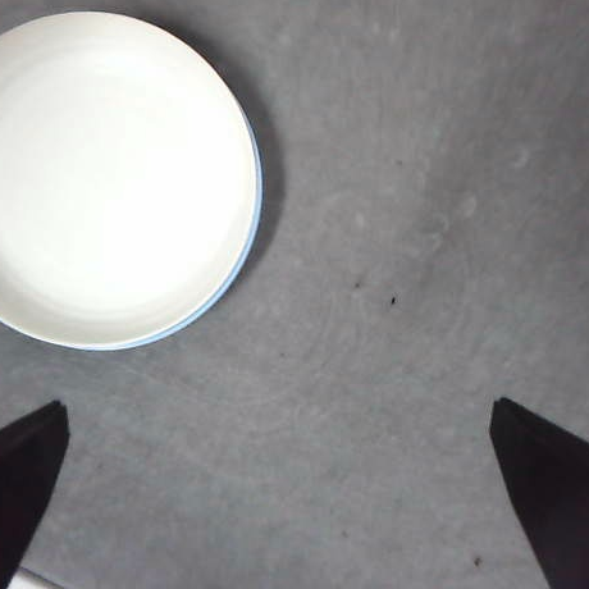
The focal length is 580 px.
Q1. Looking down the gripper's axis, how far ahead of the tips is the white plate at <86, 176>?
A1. About 267 mm.

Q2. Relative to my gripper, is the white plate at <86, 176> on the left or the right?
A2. Left.

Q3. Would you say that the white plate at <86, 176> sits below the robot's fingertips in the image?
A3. No.

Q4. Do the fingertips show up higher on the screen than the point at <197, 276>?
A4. No.

